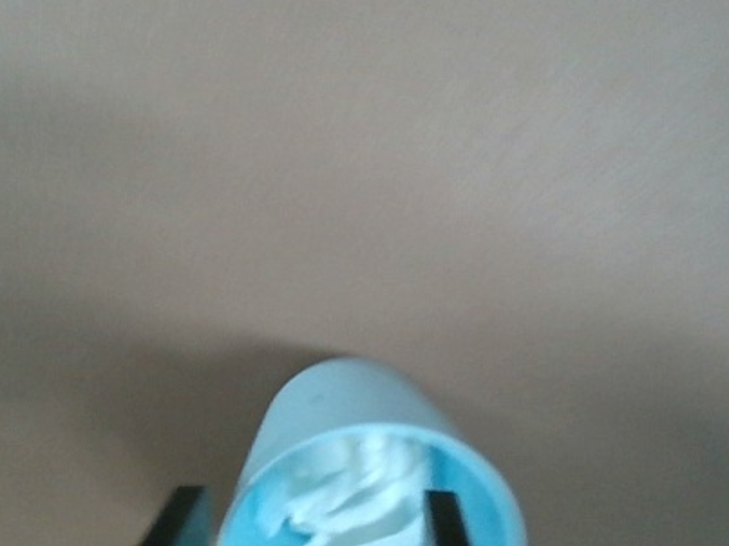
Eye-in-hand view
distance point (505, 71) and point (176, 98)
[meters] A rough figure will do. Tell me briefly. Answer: approx 0.11 m
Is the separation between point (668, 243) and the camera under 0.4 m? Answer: Yes.
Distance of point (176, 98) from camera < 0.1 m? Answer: No.
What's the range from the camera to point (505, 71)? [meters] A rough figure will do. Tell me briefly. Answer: Roughly 0.23 m from the viewpoint.
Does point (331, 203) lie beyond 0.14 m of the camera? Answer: Yes.
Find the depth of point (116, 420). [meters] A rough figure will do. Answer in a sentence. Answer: Its depth is about 0.24 m.
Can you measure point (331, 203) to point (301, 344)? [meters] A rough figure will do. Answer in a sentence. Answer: It comes to 0.05 m.
